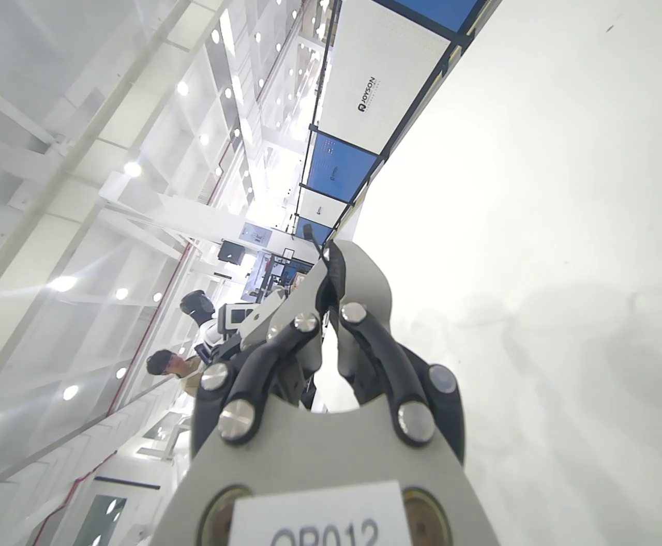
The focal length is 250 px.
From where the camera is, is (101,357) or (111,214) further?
(101,357)

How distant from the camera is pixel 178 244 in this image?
6.142 metres

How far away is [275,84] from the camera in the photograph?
20.707 feet

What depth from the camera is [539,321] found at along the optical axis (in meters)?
0.132

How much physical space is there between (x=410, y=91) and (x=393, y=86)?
0.176 metres

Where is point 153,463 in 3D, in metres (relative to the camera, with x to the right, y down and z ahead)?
(-4.299, 4.776, 5.385)

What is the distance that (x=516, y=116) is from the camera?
0.660ft

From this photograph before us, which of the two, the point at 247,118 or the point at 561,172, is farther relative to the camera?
the point at 247,118

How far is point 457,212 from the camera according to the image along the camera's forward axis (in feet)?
0.791

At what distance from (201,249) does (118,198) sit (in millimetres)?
2379

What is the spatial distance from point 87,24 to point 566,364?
6.226m

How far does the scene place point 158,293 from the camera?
6.055 metres

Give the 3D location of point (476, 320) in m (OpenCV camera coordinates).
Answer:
(0.106, 0.044, 0.174)

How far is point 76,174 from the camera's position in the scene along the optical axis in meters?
3.837

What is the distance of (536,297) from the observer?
0.454ft

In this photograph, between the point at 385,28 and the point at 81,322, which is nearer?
the point at 385,28

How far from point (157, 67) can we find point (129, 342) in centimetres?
611.4

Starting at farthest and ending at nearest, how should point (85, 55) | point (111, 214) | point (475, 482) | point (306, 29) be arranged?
point (306, 29) > point (111, 214) > point (85, 55) > point (475, 482)

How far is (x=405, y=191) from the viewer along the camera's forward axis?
15.65 inches

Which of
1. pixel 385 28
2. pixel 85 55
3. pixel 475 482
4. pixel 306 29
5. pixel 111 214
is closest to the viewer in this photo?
pixel 475 482

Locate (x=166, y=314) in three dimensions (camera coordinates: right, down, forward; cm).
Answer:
(-440.3, 140.3, 601.7)

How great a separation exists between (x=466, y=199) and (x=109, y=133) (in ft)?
19.737

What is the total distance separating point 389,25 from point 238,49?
17.668ft
